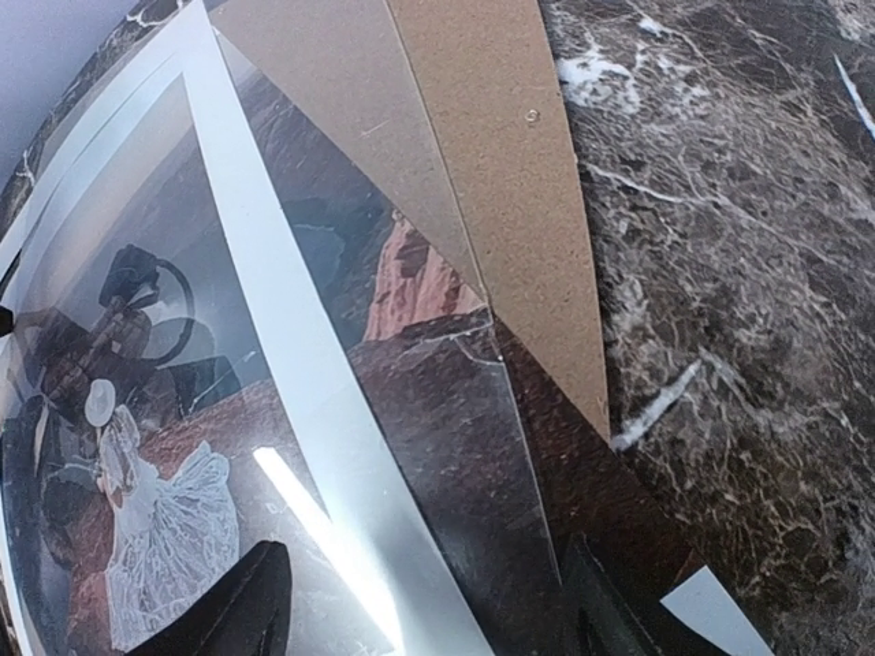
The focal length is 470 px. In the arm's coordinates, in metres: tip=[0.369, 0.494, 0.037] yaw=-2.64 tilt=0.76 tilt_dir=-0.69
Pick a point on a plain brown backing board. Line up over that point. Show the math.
Plain brown backing board: at (479, 58)
Where the gripper would land: (448, 551)
Offset right in the image ≈ 0.015 m
Offset up in the image ≈ 0.150 m
Image right, in the arm's axes = (cos(yaw), sin(yaw)) = (cos(-2.64), sin(-2.64)) = (-0.877, -0.481)
Image up, in the arm's axes = (-sin(yaw), cos(yaw)) = (0.481, -0.877)
Move = offset right × image right + offset up × image up = 0.015 × (-0.877, -0.481) + 0.150 × (0.481, -0.877) = (0.059, -0.139) m
Goal = tip + move = (0.369, 0.494) + (0.059, -0.139) = (0.428, 0.355) m
Distance to move = √(0.059² + (-0.139)²) = 0.151 m
Lined up to begin with (within 0.02 m)? 0.151 ≥ 0.02, so no
